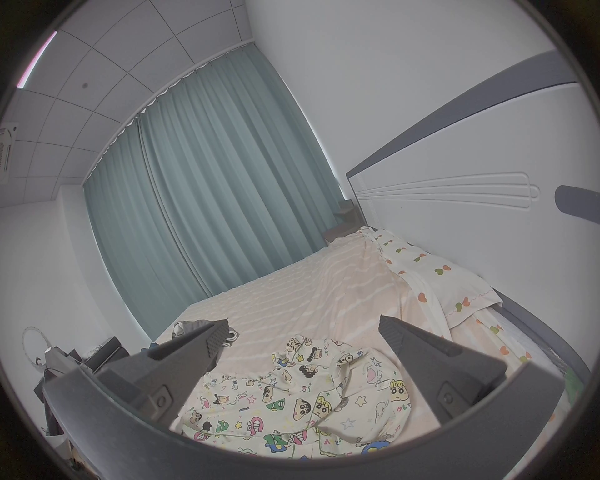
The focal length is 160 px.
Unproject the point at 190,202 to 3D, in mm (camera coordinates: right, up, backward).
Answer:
(-1108, 370, -1433)

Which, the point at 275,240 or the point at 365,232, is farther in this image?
the point at 275,240

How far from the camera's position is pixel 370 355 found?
0.27 meters

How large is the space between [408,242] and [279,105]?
65.87 inches

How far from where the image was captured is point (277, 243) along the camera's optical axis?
5.148 ft

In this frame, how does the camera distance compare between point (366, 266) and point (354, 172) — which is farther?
point (354, 172)

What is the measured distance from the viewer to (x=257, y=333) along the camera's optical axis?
24.45 inches

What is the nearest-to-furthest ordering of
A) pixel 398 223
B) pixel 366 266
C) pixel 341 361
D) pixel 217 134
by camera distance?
pixel 341 361 < pixel 366 266 < pixel 398 223 < pixel 217 134

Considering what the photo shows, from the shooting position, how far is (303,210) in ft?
5.15

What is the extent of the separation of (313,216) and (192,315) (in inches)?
57.79

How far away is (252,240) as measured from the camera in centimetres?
154.8

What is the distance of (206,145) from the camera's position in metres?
1.34

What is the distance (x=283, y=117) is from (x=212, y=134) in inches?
29.10

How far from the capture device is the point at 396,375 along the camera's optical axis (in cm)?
20.7

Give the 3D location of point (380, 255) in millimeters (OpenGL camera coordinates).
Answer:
(298, -58, -558)

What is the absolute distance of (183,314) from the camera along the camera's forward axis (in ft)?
4.42

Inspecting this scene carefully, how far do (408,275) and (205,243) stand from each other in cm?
170.4

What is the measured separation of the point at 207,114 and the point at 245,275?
1.75 meters

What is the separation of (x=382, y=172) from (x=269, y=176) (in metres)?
1.09

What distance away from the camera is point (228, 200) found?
145.9 cm

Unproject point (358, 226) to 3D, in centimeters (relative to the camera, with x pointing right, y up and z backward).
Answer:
(48.9, 10.8, -130.3)

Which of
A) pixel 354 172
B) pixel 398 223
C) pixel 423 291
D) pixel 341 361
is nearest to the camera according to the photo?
pixel 341 361

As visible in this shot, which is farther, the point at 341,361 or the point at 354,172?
the point at 354,172
